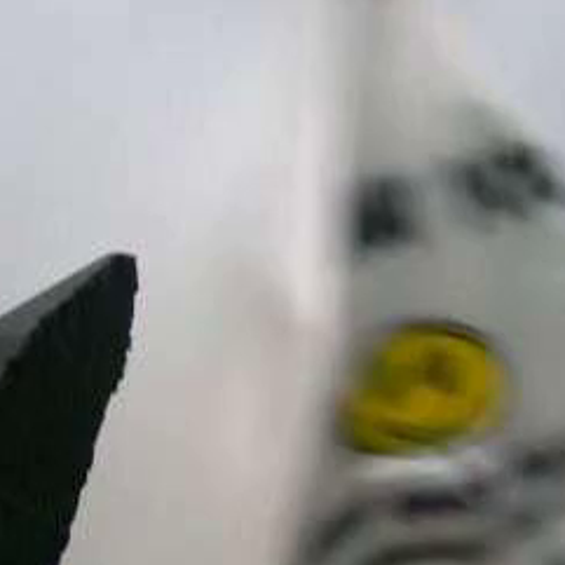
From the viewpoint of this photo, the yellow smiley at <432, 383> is 19 inches away.
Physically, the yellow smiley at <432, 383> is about 4 inches in length.
